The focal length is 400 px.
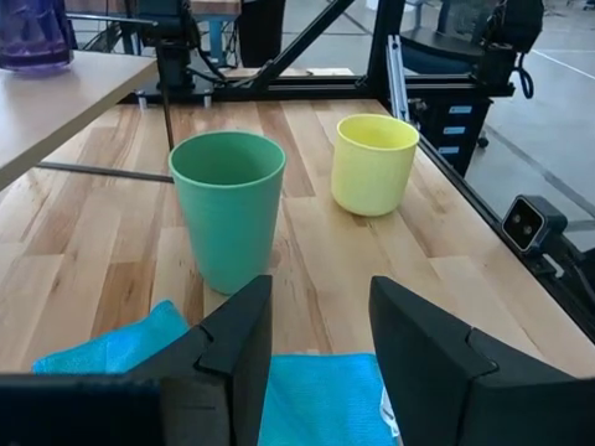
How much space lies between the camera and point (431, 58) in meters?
2.298

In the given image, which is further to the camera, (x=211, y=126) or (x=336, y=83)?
(x=336, y=83)

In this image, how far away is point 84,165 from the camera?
1.662 ft

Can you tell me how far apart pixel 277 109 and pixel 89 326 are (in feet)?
1.580

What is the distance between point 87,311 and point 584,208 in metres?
2.427

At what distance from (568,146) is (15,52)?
313.5cm

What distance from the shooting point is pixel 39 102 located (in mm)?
300

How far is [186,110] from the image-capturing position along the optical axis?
2.170ft

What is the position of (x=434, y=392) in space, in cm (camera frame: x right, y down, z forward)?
(2.4, 3.0, 7.1)

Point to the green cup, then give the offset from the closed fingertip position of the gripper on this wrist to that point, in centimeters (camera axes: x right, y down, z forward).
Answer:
[227, 203], offset (-5.6, -3.3, 16.2)

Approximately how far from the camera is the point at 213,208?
0.275 metres

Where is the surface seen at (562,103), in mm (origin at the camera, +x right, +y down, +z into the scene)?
(2172, -982, 3307)

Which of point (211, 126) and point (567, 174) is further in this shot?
point (567, 174)

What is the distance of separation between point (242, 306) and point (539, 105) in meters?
3.830

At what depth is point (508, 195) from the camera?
2.163 metres

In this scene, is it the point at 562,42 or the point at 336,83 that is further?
the point at 562,42

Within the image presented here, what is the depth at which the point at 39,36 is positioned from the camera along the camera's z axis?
1.056 ft

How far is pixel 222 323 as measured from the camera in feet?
0.244
